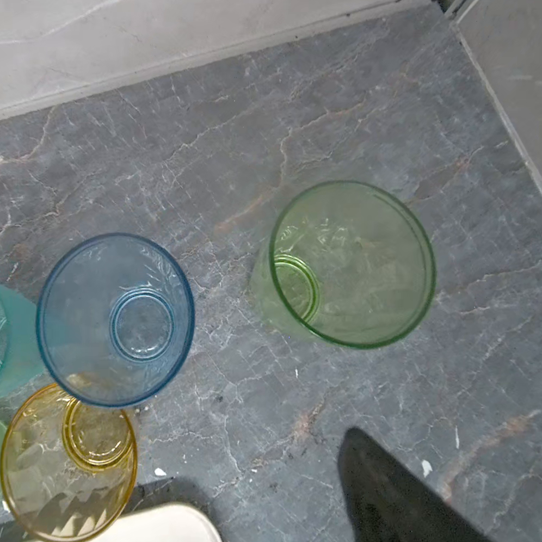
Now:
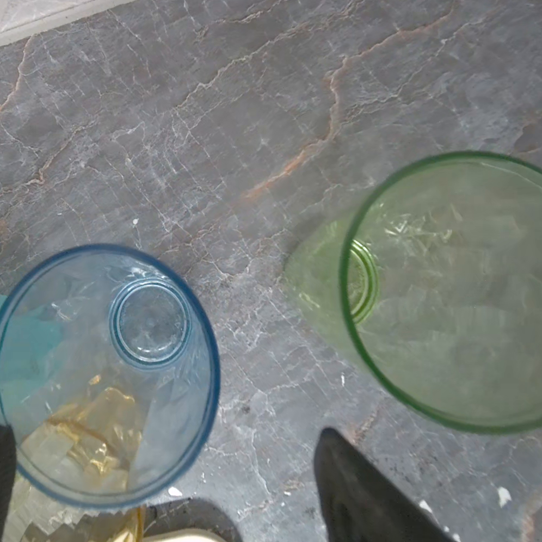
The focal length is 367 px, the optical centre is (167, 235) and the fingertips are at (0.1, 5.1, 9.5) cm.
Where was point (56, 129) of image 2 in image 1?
[71, 174]
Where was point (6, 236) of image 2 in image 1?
[25, 256]
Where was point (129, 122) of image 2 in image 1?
[129, 170]
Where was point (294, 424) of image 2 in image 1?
[258, 410]
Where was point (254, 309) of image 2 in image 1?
[225, 315]
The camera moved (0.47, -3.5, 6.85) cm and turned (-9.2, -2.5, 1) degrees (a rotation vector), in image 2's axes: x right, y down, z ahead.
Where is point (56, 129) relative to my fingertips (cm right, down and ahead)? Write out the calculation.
Match in image 1: (71, 174)
Lens distortion: small
Without the rotation = (71, 174) rotated by (9.2, 2.5, -1) degrees = (83, 114)
Disparity in x = 83 - 56 = 27 px
Pixels from centre = 83 - 167 = -84 px
Depth = (focal length * move right - pixels from centre * move ahead) / disparity = (367 * 0.47 - (-84) * 6.85) / 27 = (172.49 - (-575.4)) / 27 = 747.89 / 27 = 27.7 cm
Right of the camera ~ -8.4 cm
Down from the camera ~ -7.4 cm
Offset = (right, down, depth) - fingertips = (-8.4, -7.4, 27.7) - (0.1, 5.1, 9.5) = (-8.5, -12.5, 18.2) cm
Is that point where the fingertips would close? no
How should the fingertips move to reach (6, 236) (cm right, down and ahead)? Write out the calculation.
Match in image 1: (25, 256)
Lens distortion: small
Without the rotation = (25, 256) rotated by (9.2, 2.5, -1) degrees = (43, 199)
Disparity in x = 43 - 6 = 37 px
Pixels from centre = 43 - 167 = -124 px
Depth = (focal length * move right - pixels from centre * move ahead) / disparity = (367 * 0.47 - (-124) * 6.85) / 37 = (172.49 - (-849.4)) / 37 = 1021.89 / 37 = 27.6 cm
Right of the camera = (x - centre x) * depth / focal length = (6 - 167) * 27.6 / 367 = -12.1 cm
Down from the camera = (y - centre y) * depth / focal length = (236 - 235) * 27.6 / 367 = 0.1 cm
Offset = (right, down, depth) - fingertips = (-12.1, 0.1, 27.6) - (0.1, 5.1, 9.5) = (-12.2, -5.0, 18.1) cm
Is that point where the fingertips would close? no
